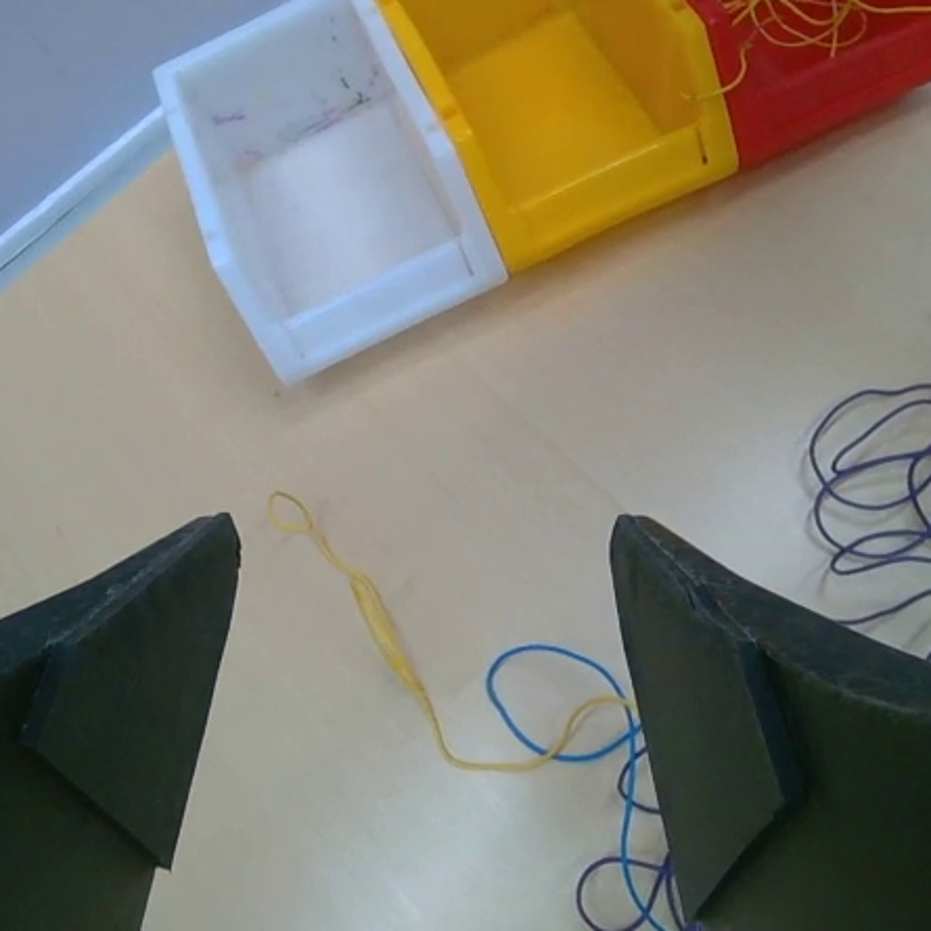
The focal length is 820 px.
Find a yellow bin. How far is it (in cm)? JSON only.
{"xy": [565, 67], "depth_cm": 46.0}
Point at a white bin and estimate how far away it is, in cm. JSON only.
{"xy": [337, 214], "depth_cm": 45.8}
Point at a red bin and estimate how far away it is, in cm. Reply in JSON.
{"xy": [793, 95], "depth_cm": 37.3}
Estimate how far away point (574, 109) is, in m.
0.449
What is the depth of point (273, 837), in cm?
34.3
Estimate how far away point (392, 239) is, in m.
0.444
